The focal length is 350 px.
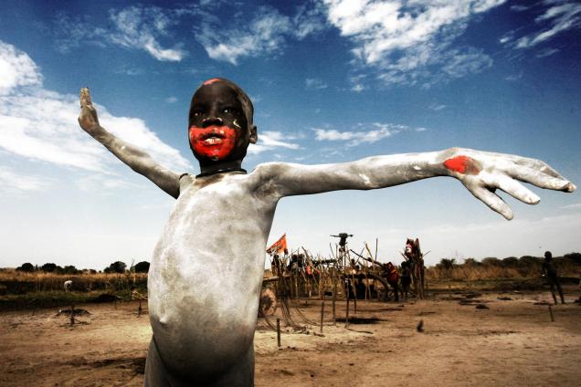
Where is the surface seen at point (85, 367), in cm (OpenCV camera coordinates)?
(-364, 309, 625)

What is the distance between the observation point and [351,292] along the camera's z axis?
711 inches

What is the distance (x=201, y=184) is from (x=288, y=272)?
16176mm

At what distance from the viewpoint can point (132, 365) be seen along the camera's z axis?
6.25 m

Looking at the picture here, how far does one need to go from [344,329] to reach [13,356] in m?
7.52

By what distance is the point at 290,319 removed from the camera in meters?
10.1

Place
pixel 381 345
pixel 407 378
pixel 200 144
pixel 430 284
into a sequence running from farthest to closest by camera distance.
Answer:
pixel 430 284 → pixel 381 345 → pixel 407 378 → pixel 200 144

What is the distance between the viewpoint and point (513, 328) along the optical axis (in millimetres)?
9250

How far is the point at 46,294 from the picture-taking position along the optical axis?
20.5 metres

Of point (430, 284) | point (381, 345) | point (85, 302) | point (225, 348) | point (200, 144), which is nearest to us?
point (225, 348)

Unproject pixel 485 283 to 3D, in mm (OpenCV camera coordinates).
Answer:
(14605, 6738, 26359)

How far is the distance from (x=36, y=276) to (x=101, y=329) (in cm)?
2340

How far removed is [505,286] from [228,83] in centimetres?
2678

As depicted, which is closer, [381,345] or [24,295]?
[381,345]

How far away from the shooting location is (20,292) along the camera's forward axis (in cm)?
2144

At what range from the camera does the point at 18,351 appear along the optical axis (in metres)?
7.63

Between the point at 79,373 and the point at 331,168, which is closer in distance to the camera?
the point at 331,168

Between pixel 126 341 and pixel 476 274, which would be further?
pixel 476 274

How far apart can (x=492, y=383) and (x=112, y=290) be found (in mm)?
26117

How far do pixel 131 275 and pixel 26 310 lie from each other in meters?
11.6

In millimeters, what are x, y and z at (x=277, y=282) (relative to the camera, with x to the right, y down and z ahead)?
(-557, 3742, 14789)

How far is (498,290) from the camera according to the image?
21.0 metres

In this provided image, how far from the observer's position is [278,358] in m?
6.63
